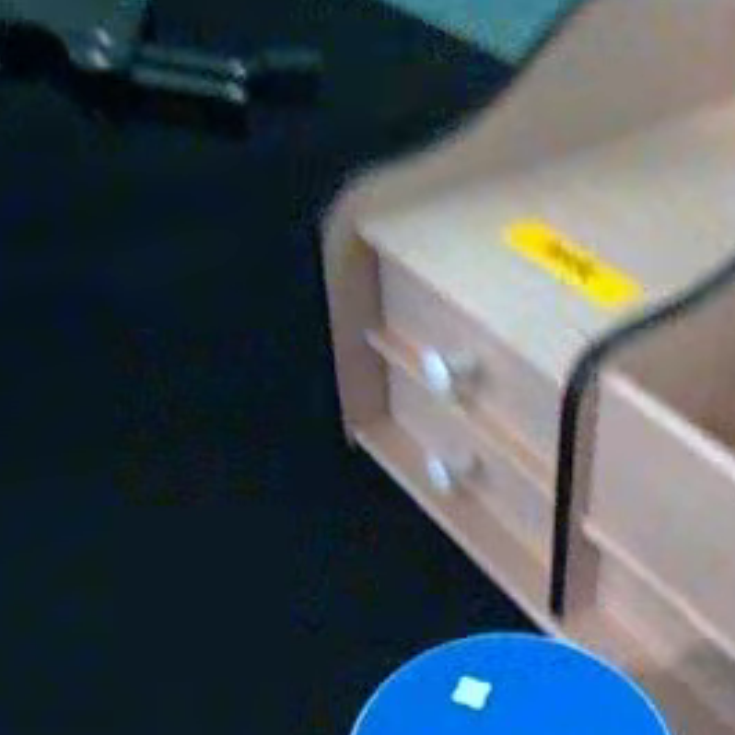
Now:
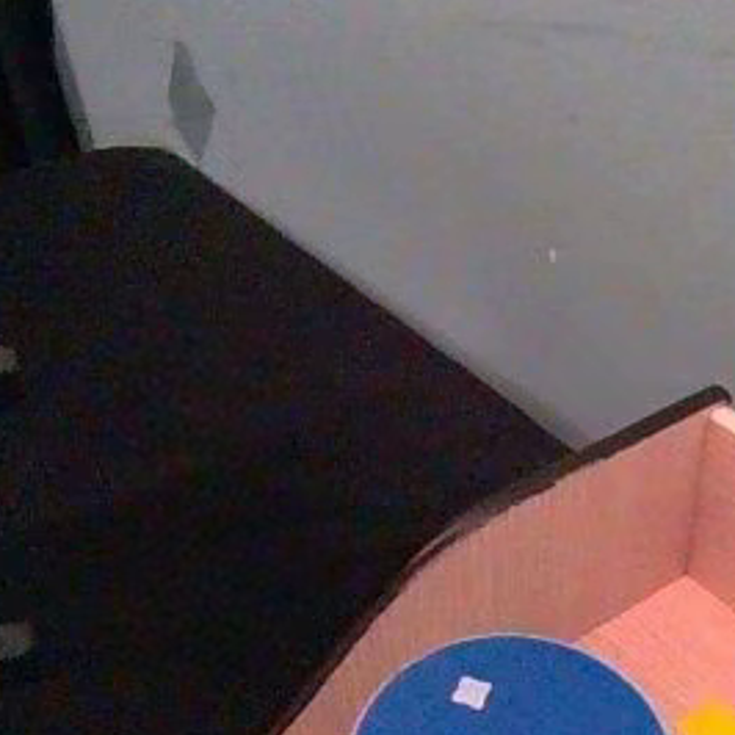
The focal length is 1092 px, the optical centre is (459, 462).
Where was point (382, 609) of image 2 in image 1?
[569, 21]
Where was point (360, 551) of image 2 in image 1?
hidden
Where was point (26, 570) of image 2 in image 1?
[217, 186]
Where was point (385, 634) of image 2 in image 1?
[568, 43]
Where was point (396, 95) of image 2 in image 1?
out of view
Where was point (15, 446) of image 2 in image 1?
hidden
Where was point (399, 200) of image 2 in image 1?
out of view
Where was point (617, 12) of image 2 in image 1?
out of view
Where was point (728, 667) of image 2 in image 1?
out of view
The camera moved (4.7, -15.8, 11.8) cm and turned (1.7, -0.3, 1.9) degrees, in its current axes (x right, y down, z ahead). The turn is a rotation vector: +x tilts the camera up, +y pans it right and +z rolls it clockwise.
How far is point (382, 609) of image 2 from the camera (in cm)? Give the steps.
Match in image 1: (569, 21)
Lens distortion: small
Without the rotation = (569, 21) rotated by (-1.7, 0.3, -1.9) degrees = (559, 55)
Shift in y = 55 - 609 = -554 px
Pixels from centre = 55 - 462 = -407 px
Depth = (focal length * move down - pixels from centre * move ahead) / shift = (1092 * (-15.8) - (-407) * 11.8) / (-554) = (-17253.6 - (-4802.6)) / (-554) = -12451 / (-554) = 22.5 cm
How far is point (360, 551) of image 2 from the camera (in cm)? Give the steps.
Match in image 1: hidden, so can't triangulate
Depth by eye ≈ 42.3 cm
